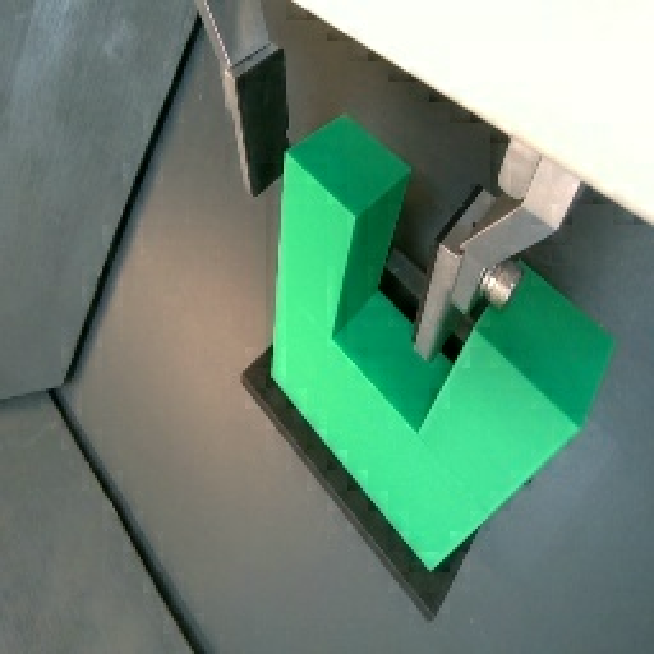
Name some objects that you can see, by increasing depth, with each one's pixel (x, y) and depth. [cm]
1. green U-shaped block: [438, 445]; 13.1 cm
2. black rectangular base plate: [425, 588]; 16.6 cm

